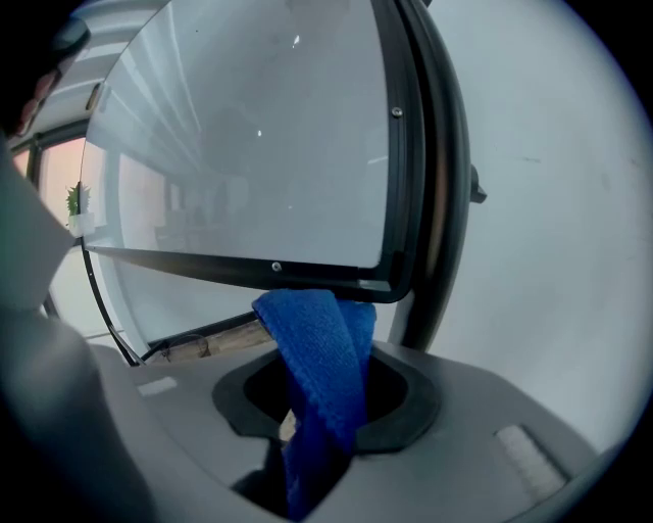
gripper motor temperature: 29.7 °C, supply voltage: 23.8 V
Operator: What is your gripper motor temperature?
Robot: 29.7 °C
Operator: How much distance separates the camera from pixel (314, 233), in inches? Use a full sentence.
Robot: Pixel (314, 233) appears at a camera distance of 3.7 inches.
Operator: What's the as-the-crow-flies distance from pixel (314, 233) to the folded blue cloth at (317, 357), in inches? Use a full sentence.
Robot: distance from pixel (314, 233) to the folded blue cloth at (317, 357) is roughly 2.7 inches
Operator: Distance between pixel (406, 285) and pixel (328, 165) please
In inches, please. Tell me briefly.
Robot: Straight-line distance, pixel (406, 285) to pixel (328, 165): 3.6 inches.
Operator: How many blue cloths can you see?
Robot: One
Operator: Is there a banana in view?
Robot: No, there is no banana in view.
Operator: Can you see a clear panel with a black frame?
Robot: Yes, you can.
